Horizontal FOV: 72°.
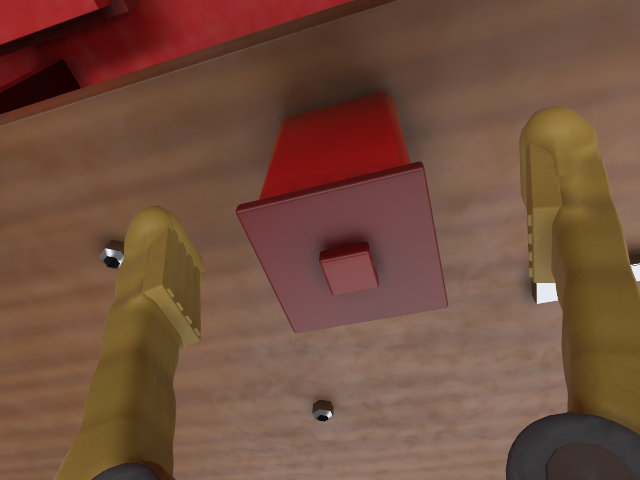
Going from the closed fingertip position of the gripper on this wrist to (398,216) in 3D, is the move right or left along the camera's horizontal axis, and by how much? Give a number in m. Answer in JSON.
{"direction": "right", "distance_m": 0.034}

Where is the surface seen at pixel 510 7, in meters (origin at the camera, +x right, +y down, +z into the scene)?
(0.126, -0.154, 0.292)

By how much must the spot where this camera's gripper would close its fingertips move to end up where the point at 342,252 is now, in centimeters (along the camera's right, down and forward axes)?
(0.5, 1.9, 10.3)

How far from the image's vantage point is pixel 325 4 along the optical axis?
2.846 feet

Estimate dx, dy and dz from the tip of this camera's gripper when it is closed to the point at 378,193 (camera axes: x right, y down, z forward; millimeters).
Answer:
(22, -11, 87)

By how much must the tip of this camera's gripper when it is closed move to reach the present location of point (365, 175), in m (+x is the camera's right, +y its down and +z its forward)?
(0.016, -0.020, 0.087)

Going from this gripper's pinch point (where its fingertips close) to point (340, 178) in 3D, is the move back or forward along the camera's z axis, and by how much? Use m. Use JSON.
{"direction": "forward", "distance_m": 0.103}

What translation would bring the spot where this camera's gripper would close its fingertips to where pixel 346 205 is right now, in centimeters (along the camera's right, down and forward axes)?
(0.7, -0.6, 9.2)

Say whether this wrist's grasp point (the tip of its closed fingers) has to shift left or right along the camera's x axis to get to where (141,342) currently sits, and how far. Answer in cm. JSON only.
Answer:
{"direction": "left", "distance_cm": 4.7}

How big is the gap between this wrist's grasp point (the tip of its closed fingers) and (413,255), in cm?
12.1

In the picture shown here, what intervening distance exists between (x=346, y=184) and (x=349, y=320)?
0.321 ft

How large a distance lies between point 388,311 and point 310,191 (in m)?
0.096

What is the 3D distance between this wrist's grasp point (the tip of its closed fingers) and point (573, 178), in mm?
62

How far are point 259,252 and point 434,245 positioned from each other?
0.097 m

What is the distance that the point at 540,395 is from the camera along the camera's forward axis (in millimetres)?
547

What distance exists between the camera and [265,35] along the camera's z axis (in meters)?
0.327

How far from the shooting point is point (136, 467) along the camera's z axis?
68mm

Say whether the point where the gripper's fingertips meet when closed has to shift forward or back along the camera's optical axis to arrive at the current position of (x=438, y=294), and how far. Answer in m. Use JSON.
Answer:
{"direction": "forward", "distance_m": 0.127}

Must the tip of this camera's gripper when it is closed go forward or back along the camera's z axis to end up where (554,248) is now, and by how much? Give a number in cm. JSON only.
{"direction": "back", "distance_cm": 4.3}

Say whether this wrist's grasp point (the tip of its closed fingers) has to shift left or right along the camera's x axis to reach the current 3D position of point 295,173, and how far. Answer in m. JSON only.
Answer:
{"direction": "left", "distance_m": 0.021}
